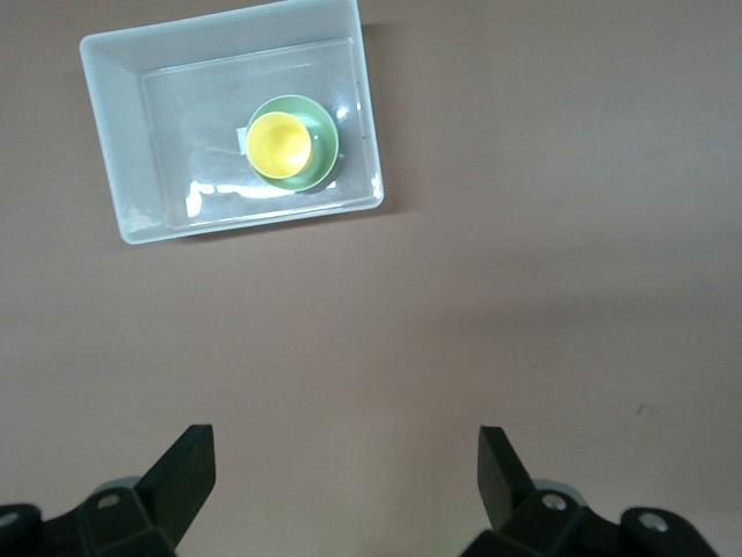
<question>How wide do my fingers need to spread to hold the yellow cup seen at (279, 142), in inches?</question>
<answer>3.0 inches</answer>
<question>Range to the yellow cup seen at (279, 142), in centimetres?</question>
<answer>53.9 centimetres</answer>
